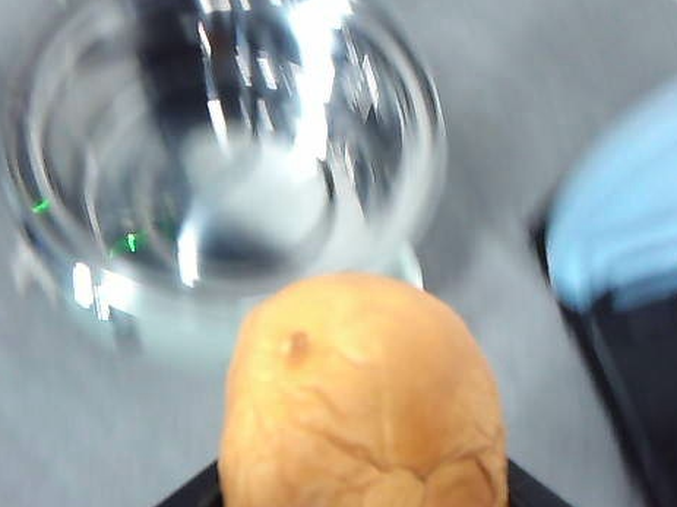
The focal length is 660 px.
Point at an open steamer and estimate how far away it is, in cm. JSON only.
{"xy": [231, 164], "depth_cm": 46.6}
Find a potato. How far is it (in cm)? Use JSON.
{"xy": [364, 477], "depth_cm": 9.7}
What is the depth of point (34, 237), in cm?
34.8
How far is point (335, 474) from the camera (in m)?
0.10
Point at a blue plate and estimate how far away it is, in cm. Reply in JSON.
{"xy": [676, 192], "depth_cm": 46.8}
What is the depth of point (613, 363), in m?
0.48
